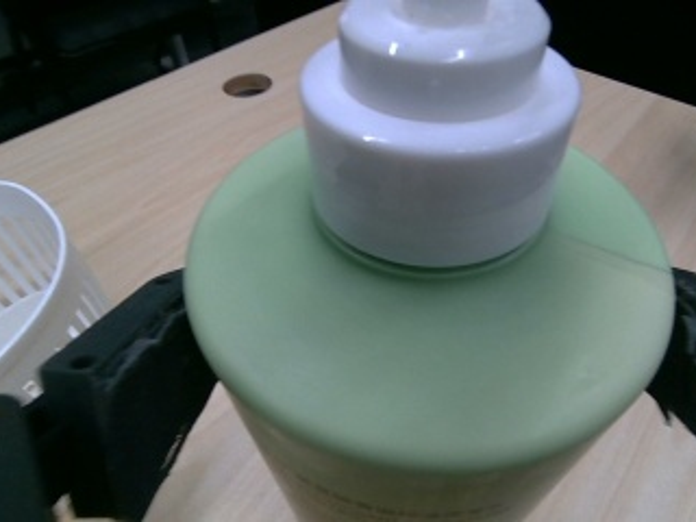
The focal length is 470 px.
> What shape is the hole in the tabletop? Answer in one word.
Round
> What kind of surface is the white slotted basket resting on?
A light wooden tabletop
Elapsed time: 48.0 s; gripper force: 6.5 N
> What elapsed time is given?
The elapsed time is 48.0 s.
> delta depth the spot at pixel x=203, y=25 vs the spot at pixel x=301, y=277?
117.9 cm.
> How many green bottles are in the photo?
One green bottle
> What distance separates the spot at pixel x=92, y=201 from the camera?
37.4 cm.
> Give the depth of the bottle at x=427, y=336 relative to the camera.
6.2 cm.
